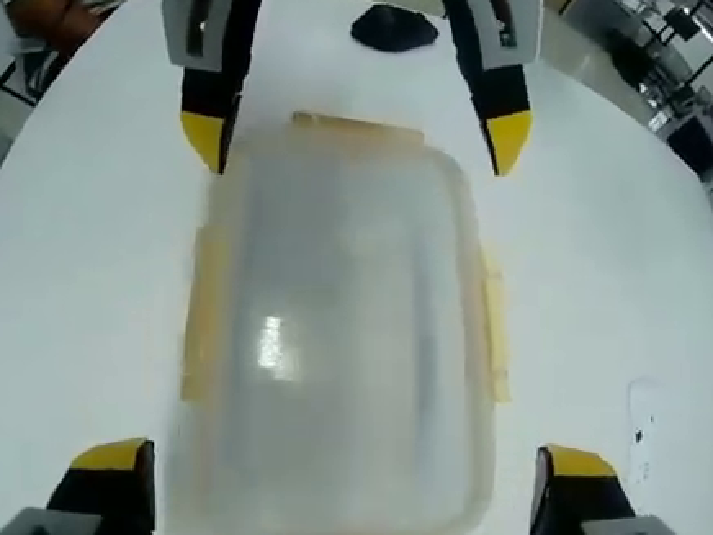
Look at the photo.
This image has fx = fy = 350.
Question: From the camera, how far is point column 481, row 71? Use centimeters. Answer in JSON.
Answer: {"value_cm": 10.3}

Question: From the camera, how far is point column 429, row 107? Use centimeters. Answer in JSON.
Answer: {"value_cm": 27.7}

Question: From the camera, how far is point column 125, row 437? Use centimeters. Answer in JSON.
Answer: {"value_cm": 13.9}

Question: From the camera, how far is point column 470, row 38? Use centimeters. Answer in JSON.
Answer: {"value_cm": 9.5}

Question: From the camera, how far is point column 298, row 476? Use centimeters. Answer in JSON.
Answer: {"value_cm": 15.6}

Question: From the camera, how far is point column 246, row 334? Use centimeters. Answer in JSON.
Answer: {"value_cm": 17.7}

